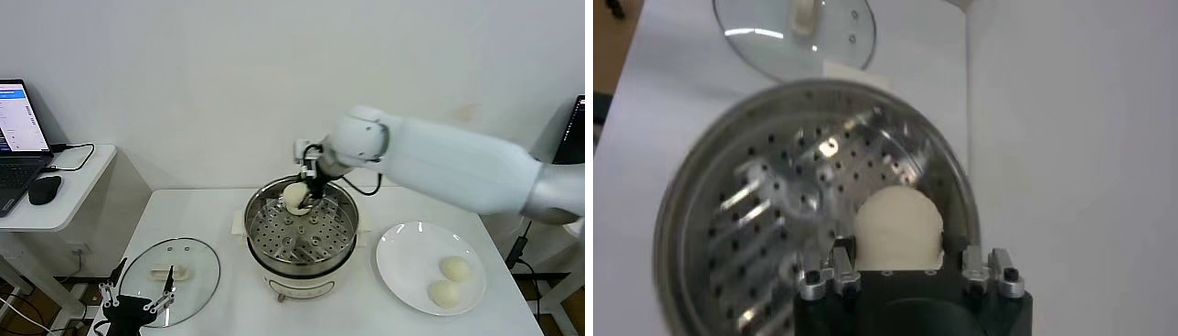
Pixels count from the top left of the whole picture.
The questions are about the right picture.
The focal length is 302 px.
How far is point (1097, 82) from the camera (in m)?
0.43
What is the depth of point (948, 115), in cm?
63.7
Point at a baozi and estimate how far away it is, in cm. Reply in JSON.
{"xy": [899, 226], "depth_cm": 23.0}
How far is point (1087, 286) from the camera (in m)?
0.40
